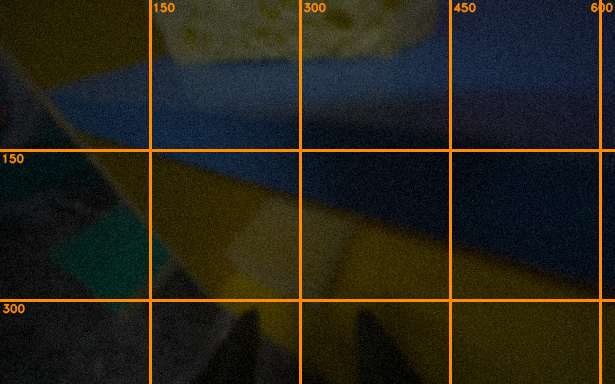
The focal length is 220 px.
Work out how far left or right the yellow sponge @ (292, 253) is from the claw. Left: 0.6 centimetres.
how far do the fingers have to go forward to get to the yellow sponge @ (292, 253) 4.6 centimetres.
